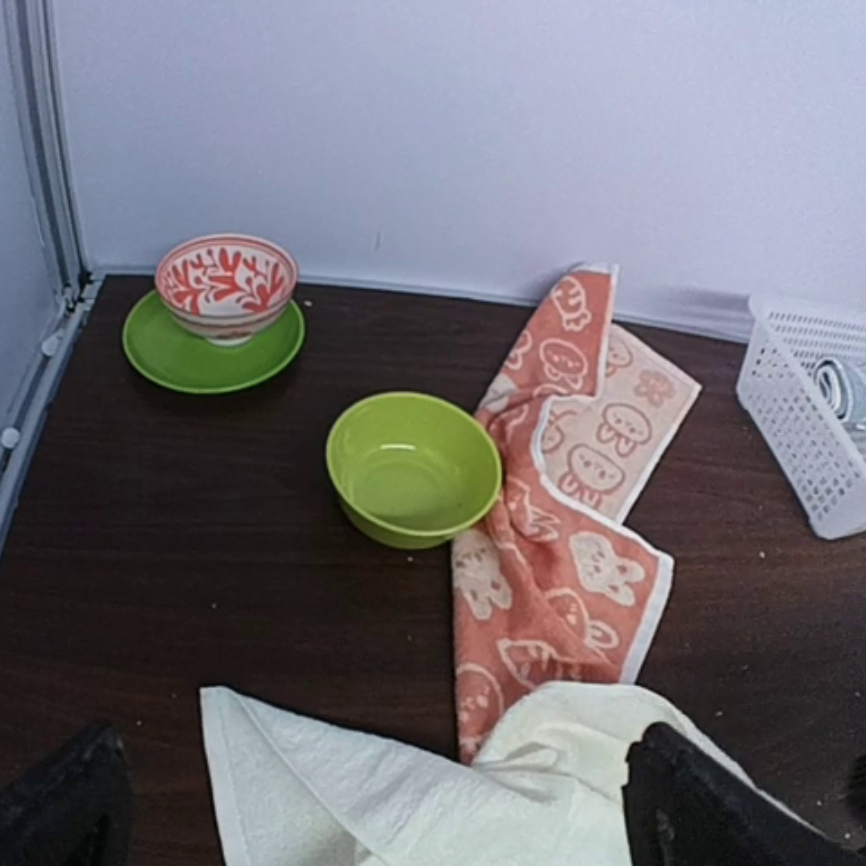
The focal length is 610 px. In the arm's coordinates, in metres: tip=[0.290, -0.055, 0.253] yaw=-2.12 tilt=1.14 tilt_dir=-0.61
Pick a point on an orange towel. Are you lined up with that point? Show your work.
Orange towel: at (560, 599)
Where the gripper would land if lowered straight down: (315, 843)
Offset right in the image ≈ 0.152 m
Offset up in the image ≈ 0.153 m
Image right, in the arm's axes = (cos(yaw), sin(yaw)) = (cos(-2.12), sin(-2.12)) = (-0.522, -0.853)
Image up, in the arm's axes = (-sin(yaw), cos(yaw)) = (0.853, -0.522)
Move = offset right * image right + offset up * image up = 0.152 * (-0.522, -0.853) + 0.153 * (0.853, -0.522) = (0.051, -0.210) m
New position = tip + move = (0.290, -0.055) + (0.051, -0.210) = (0.341, -0.265) m
Length of the move = sqrt(0.051^2 + (-0.210)^2) = 0.216 m
Lined up (within 0.02 m)? 0.216 >= 0.02, so no
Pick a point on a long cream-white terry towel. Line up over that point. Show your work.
Long cream-white terry towel: at (311, 792)
Where the gripper would land if lowered straight down: (315, 843)
Offset right in the image ≈ -0.003 m
Offset up in the image ≈ 0.026 m
Image right, in the arm's axes = (cos(yaw), sin(yaw)) = (cos(-2.12), sin(-2.12)) = (-0.522, -0.853)
Image up, in the arm's axes = (-sin(yaw), cos(yaw)) = (0.853, -0.522)
Move = offset right * image right + offset up * image up = -0.003 * (-0.522, -0.853) + 0.026 * (0.853, -0.522) = (0.024, -0.011) m
New position = tip + move = (0.290, -0.055) + (0.024, -0.011) = (0.314, -0.066) m
Length of the move = sqrt(0.024^2 + (-0.011)^2) = 0.026 m
Lined up already (within 0.02 m)? 0.026 >= 0.02, so no
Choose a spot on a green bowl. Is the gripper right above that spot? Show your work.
Green bowl: at (415, 468)
Where the gripper would land if lowered straight down: (315, 843)
Offset right in the image ≈ 0.056 m
Offset up in the image ≈ 0.247 m
Image right, in the arm's axes = (cos(yaw), sin(yaw)) = (cos(-2.12), sin(-2.12)) = (-0.522, -0.853)
Image up, in the arm's axes = (-sin(yaw), cos(yaw)) = (0.853, -0.522)
Move = offset right * image right + offset up * image up = 0.056 * (-0.522, -0.853) + 0.247 * (0.853, -0.522) = (0.181, -0.177) m
New position = tip + move = (0.290, -0.055) + (0.181, -0.177) = (0.471, -0.232) m
Length of the move = sqrt(0.181^2 + (-0.177)^2) = 0.253 m
Lined up (within 0.02 m)? 0.253 >= 0.02, so no
